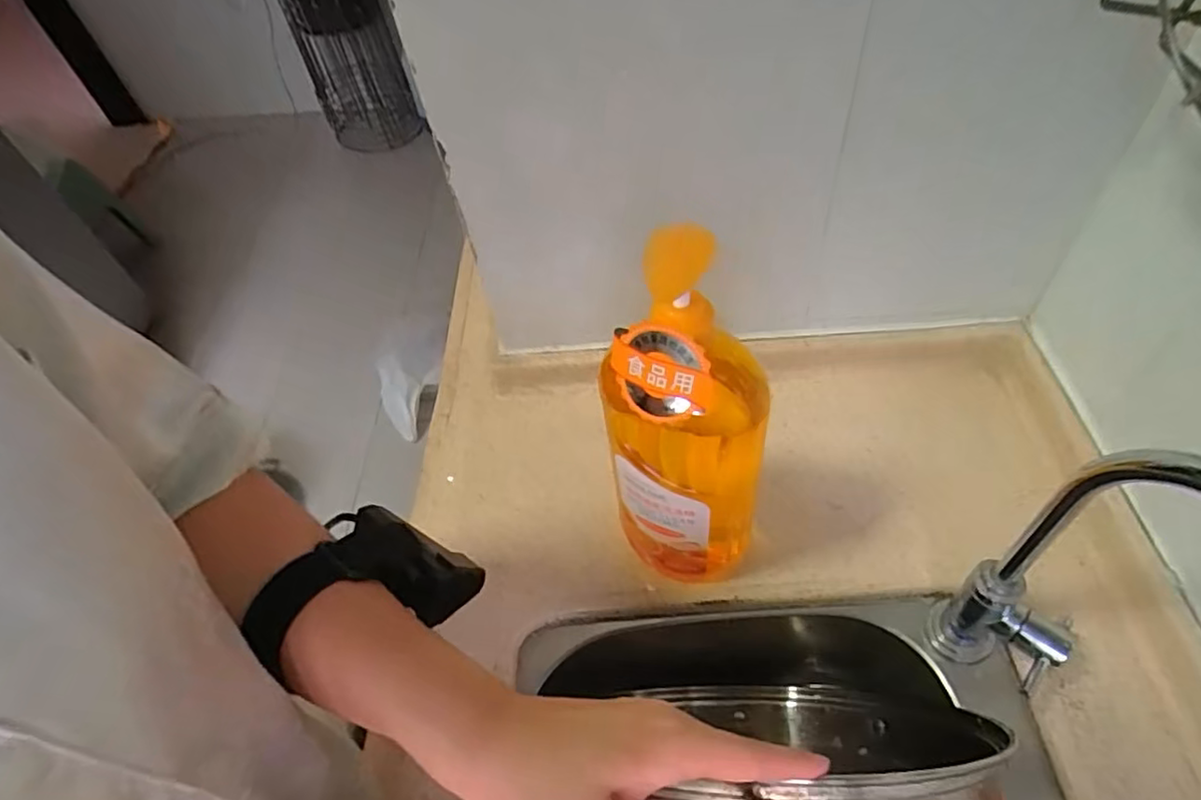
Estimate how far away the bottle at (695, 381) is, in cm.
40.7
